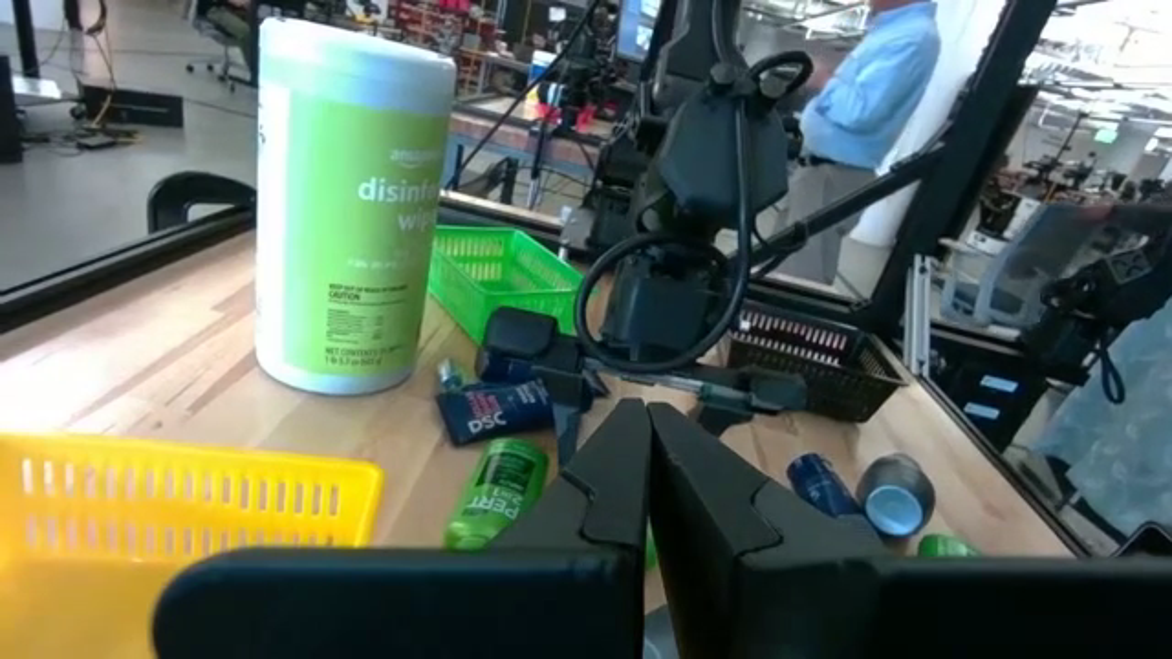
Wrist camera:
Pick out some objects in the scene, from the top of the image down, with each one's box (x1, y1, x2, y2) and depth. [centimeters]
disinfecting wipes canister: [256, 18, 456, 394]; 31.6 cm
black chair: [146, 172, 256, 234]; 57.9 cm
green plastic basket: [429, 225, 582, 342]; 61.8 cm
yellow plastic basket: [0, 434, 383, 657]; 24.4 cm
green soda can: [445, 438, 548, 551]; 32.2 cm
dark blue can: [786, 454, 863, 518]; 39.3 cm
green soda can: [917, 535, 980, 558]; 35.7 cm

